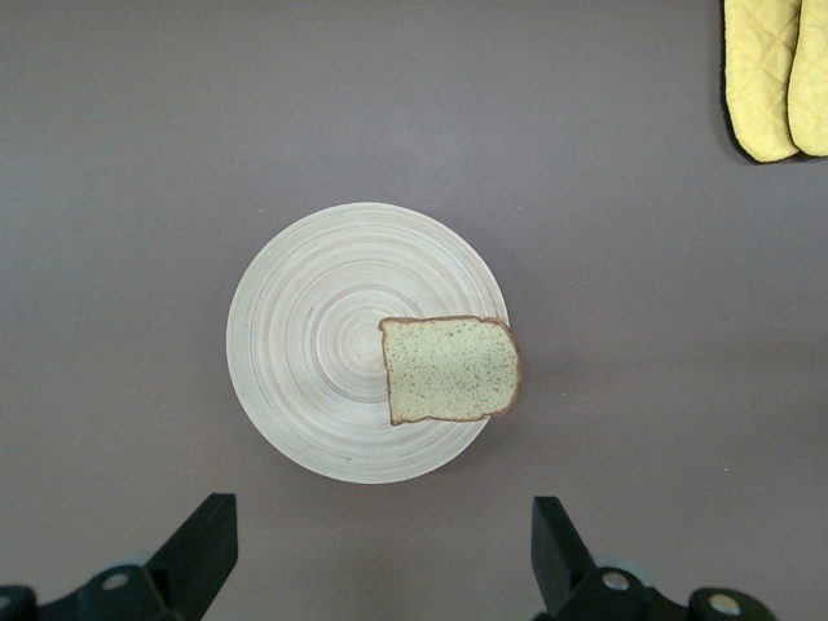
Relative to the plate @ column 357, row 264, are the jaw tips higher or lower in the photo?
In the photo, the jaw tips appear lower than the plate @ column 357, row 264.

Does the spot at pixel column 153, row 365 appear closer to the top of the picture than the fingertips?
Yes.

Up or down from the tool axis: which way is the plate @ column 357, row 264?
In the end effector's frame, pointing straight at the plate @ column 357, row 264 requires the gripper to move up.

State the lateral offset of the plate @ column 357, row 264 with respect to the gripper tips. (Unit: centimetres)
The arm's lateral step to align the jaws with the plate @ column 357, row 264 is 5.5 cm left.

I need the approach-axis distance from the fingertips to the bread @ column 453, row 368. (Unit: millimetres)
Moving straight along its axis, the tool tip reaches the level of the bread @ column 453, row 368 after 356 mm.

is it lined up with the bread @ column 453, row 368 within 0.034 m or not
No

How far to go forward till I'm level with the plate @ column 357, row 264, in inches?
The axial distance from the jaws to the plate @ column 357, row 264 is 15.0 in.

